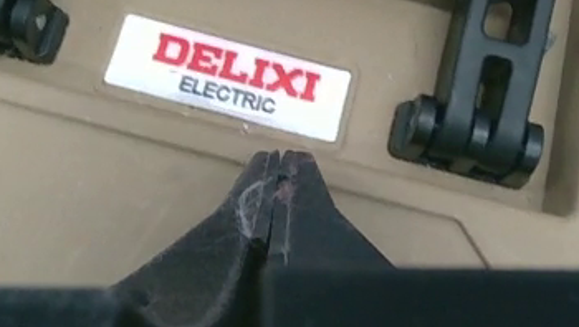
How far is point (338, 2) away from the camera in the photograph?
0.181 meters

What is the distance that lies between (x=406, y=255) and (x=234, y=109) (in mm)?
53

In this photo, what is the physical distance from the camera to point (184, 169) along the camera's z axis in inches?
6.17

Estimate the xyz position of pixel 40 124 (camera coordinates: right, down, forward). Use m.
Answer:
(-0.053, -0.009, 0.156)

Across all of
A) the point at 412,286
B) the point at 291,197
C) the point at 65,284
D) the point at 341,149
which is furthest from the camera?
the point at 341,149

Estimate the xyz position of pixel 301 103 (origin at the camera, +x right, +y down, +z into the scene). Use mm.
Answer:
(3, -15, 174)

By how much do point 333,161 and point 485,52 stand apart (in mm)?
43

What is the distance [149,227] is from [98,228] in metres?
0.011

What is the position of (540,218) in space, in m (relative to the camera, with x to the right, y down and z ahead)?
(0.055, 0.012, 0.158)

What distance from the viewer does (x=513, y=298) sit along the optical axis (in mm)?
34

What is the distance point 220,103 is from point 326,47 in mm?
30

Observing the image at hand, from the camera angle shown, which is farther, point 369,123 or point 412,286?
point 369,123

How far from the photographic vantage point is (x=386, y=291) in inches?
1.34

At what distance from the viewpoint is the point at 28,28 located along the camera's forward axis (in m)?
0.162

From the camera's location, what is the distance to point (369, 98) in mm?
176

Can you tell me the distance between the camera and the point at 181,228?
15.5cm

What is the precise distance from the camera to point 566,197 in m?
0.162

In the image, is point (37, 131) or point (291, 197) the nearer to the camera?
point (291, 197)

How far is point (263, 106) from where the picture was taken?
0.567 ft

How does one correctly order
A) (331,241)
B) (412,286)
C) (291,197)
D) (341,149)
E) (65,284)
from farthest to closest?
(341,149), (65,284), (291,197), (331,241), (412,286)

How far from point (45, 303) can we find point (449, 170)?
14.3 centimetres

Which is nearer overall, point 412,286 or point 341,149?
point 412,286

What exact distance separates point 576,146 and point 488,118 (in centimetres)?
2.2
